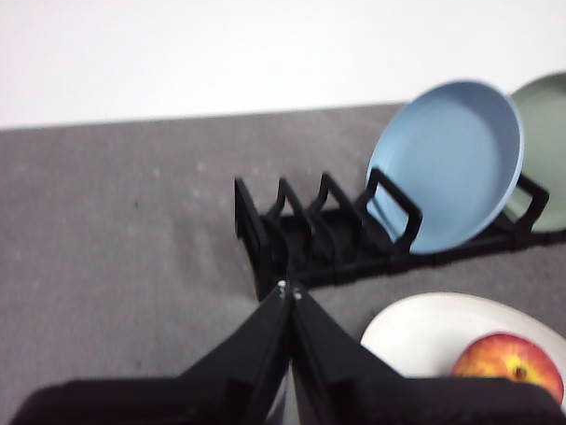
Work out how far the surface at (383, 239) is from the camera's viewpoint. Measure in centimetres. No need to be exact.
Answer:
47 cm.
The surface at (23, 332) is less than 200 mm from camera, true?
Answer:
No.
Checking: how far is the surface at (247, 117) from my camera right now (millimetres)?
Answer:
798 mm.
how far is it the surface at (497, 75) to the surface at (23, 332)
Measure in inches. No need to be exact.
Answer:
38 in.
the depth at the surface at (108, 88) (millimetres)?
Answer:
723 mm.
